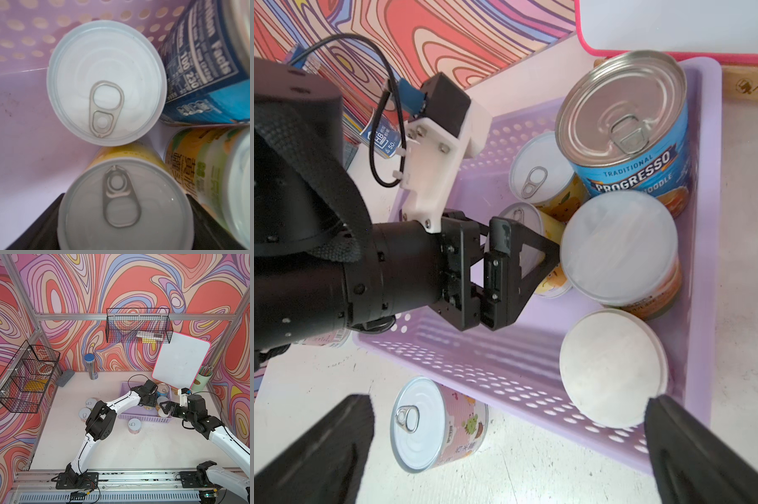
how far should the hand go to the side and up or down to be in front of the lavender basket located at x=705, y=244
right: 11.3 centimetres, up: 1.7 centimetres
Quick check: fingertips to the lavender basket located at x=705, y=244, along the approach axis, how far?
8.9 centimetres
